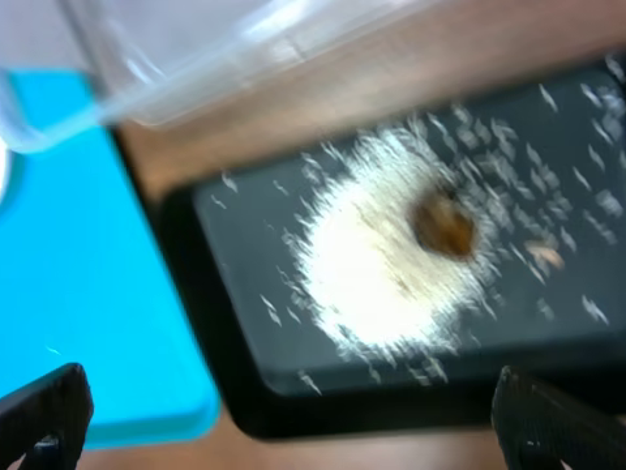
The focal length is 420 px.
- left or right from the fingertips to the black tray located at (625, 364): right
